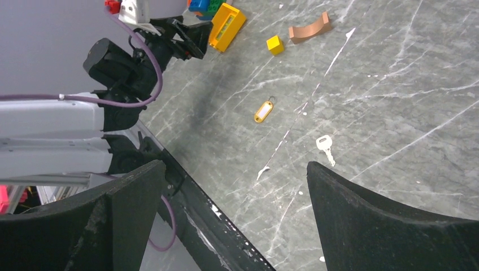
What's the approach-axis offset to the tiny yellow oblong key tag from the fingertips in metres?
~0.277 meters
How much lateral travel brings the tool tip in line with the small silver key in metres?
right by 0.144 meters
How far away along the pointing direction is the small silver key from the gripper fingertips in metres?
~0.174 meters
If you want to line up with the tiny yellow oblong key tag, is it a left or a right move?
right
